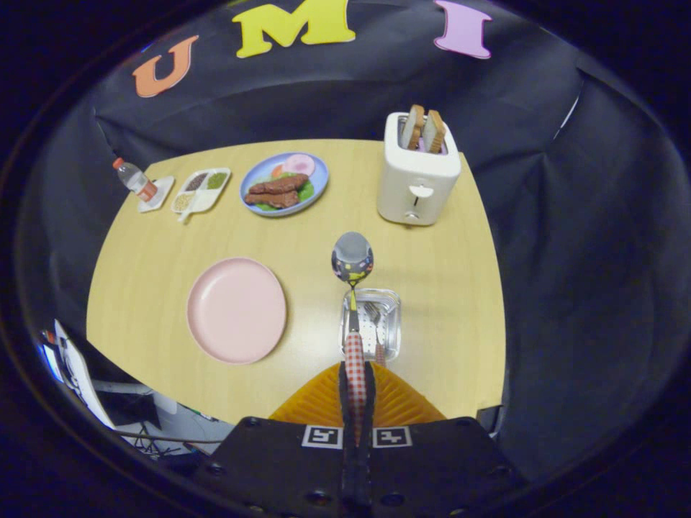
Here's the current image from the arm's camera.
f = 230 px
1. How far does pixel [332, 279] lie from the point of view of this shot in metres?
0.398 metres
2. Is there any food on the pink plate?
No, it's empty.
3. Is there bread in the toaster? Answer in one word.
Yes
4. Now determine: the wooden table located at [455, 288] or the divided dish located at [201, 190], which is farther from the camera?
the divided dish
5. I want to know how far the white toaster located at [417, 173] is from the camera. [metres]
0.303 metres
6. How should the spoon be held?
Grip it firmly by its checkered handle, keeping the bowl end free.
